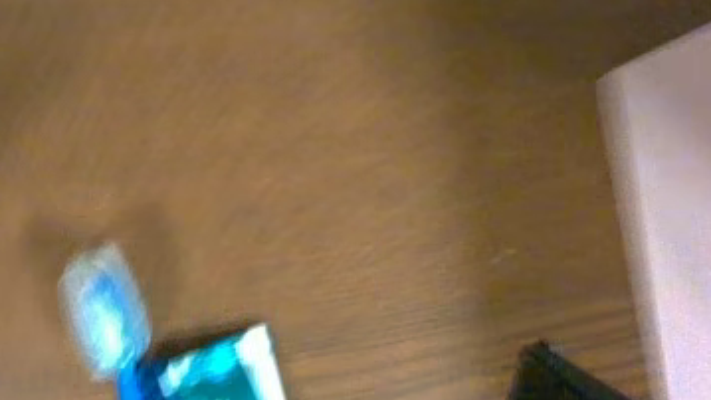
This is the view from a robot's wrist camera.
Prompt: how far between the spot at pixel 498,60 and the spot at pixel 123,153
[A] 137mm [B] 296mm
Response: [A]

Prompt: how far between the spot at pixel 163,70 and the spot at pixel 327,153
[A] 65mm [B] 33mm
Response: [A]

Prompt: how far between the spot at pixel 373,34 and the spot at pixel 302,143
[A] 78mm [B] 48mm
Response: [B]

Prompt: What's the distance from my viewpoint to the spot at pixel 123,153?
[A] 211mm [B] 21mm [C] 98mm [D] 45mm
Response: [A]

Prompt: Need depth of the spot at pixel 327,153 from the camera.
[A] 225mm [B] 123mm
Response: [A]

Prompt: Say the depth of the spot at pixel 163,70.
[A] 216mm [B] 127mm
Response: [A]

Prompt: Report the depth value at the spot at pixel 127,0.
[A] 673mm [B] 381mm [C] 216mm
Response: [C]

